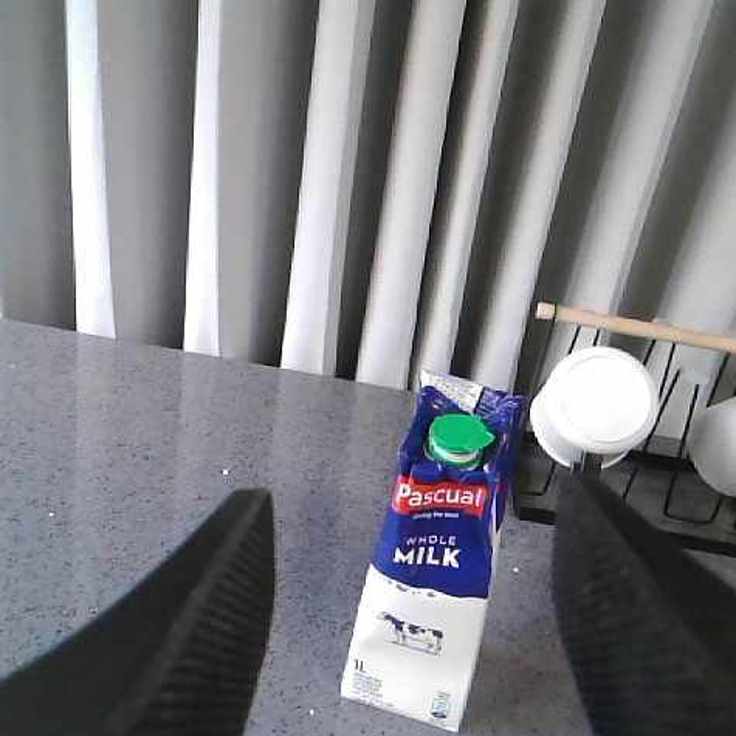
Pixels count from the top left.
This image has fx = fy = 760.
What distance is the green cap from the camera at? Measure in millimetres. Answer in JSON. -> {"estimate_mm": 403}
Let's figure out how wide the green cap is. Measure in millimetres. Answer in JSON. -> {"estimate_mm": 31}
